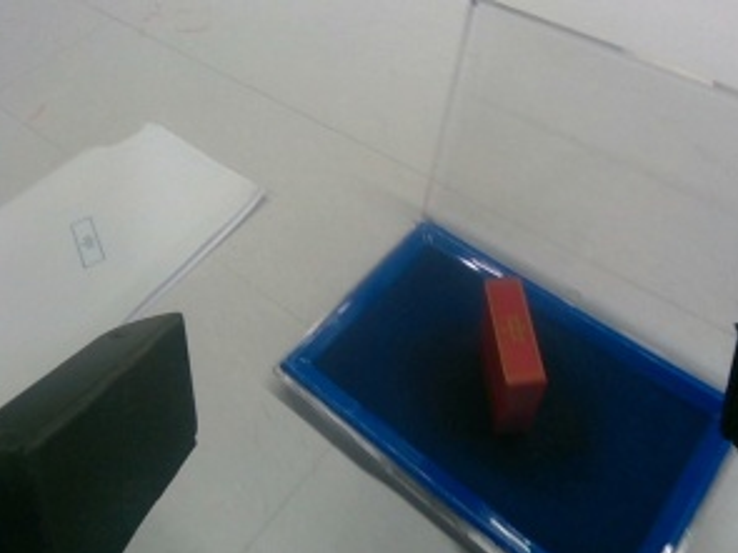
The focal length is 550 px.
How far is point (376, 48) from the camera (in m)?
0.311
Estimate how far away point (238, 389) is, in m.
0.206
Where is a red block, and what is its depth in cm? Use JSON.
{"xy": [516, 379], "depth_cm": 14.5}
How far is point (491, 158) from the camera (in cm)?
25.7
